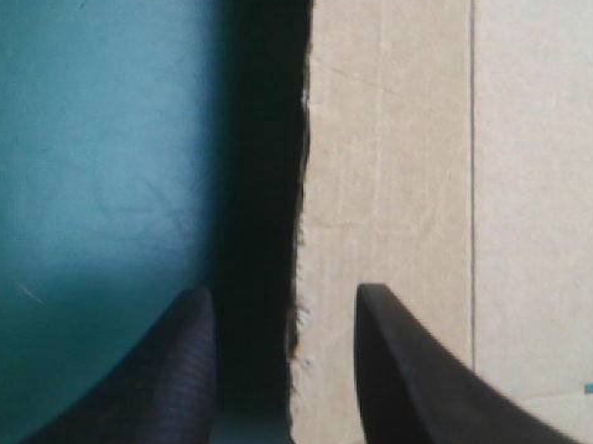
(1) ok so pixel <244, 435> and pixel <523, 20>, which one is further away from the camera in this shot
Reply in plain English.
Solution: Pixel <523, 20> is farther.
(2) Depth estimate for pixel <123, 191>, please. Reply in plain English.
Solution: Its depth is about 6.0in.
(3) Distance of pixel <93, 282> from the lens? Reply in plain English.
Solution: 5.9in or so.
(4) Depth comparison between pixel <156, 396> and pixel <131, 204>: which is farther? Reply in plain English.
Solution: Pixel <131, 204> sits farther back.
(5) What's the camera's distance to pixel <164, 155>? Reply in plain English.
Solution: Estimated at 6.2in.
